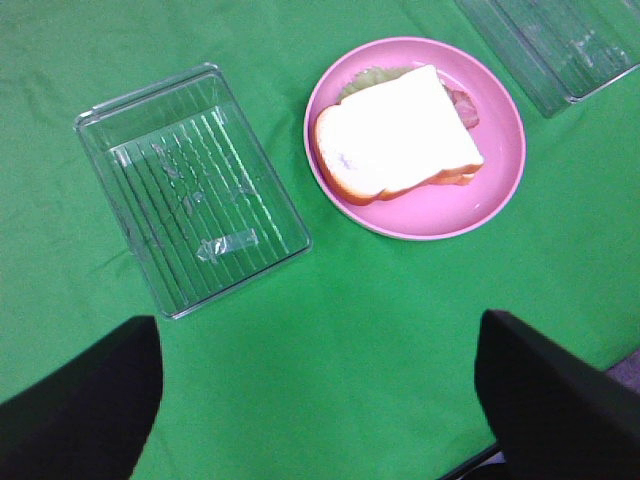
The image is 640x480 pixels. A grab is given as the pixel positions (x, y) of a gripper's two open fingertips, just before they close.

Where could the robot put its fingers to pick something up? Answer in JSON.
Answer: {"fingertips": [[246, 168], [273, 155]]}

